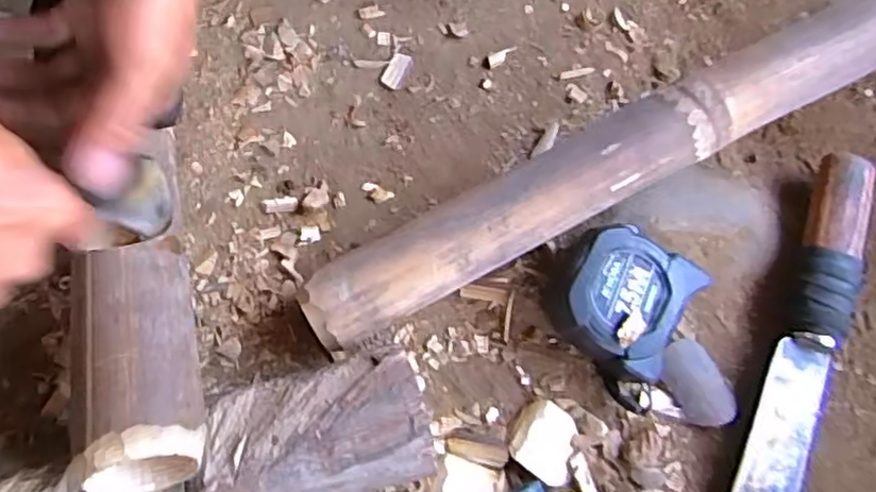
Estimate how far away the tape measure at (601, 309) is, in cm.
42.2
